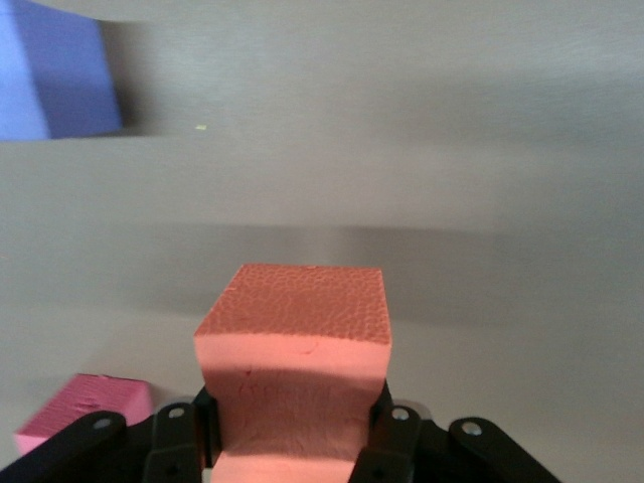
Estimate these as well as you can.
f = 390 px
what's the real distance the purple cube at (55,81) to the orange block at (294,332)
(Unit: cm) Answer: Just about 16.8 cm.
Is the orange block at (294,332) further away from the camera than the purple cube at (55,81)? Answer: No.
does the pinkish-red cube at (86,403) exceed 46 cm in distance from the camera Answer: No.
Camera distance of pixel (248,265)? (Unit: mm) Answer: Roughly 171 mm.
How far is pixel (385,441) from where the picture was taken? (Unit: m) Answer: Pixel (385,441) sits about 0.100 m away.
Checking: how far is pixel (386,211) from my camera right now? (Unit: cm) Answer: Its depth is about 23.4 cm.
